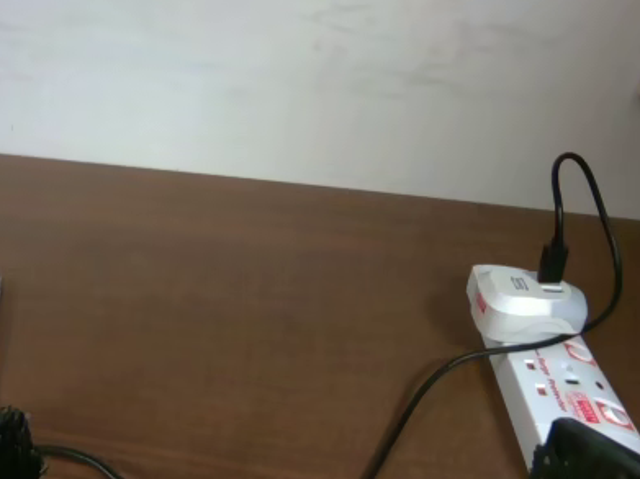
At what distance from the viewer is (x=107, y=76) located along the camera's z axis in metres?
0.571

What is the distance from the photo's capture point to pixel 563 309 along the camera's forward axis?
1.171 feet

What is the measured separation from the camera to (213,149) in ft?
2.004

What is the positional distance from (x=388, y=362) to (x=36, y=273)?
0.933 feet

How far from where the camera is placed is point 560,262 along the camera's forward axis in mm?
378

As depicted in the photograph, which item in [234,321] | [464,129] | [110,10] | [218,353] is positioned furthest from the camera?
[464,129]

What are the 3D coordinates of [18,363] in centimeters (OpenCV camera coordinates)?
(-19.3, 8.0, 32.8)

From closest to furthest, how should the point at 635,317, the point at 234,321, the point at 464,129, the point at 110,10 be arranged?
the point at 234,321, the point at 635,317, the point at 110,10, the point at 464,129

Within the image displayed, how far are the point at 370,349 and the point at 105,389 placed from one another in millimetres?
180

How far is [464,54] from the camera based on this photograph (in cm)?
55.9

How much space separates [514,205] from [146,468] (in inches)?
20.22

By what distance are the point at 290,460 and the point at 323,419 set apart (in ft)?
0.120

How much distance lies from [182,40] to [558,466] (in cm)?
55.7

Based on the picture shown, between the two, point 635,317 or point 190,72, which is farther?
point 190,72

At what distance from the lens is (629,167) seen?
0.617 meters

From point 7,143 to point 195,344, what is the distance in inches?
16.50

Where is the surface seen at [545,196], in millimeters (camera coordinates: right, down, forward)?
(264, -50, 636)

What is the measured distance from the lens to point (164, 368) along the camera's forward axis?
1.114 feet

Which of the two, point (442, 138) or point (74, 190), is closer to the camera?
point (74, 190)

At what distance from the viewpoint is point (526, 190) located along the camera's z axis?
0.633 metres

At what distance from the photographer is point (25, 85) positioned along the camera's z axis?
1.892 feet

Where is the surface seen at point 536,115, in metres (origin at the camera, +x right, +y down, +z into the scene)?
(0.234, -0.135, 0.589)

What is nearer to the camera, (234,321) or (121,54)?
(234,321)
